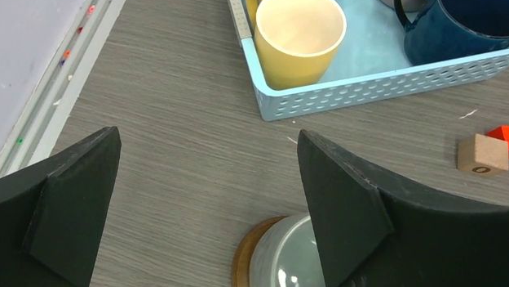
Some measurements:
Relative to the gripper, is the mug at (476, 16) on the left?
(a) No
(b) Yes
(a)
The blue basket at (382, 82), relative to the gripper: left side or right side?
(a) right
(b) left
(a)
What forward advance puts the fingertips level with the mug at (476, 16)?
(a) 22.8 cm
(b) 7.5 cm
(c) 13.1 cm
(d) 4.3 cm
(a)
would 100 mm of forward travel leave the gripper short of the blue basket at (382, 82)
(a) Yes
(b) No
(a)
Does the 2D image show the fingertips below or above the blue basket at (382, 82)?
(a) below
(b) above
(a)
